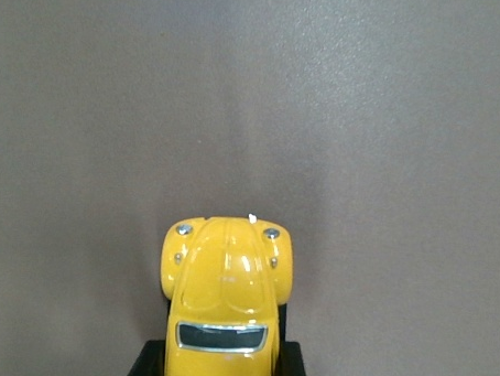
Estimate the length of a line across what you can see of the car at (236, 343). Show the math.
Real size ≈ 3.6 cm
Edge pixels: (166, 343), (279, 344)
Size in the image = √((279 - 166)² + (344 - 343)²) = 113 px
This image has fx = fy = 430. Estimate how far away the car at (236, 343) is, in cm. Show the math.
Depth = focal length × real size / size in the image = 430 × 3.6 / 113 = 13.7 cm
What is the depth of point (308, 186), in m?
0.163
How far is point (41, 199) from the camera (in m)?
0.161
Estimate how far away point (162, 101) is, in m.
0.160
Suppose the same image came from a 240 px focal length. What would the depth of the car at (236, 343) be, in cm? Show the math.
Depth = focal length × real size / size in the image = 240 × 3.6 / 113 = 7.6 cm
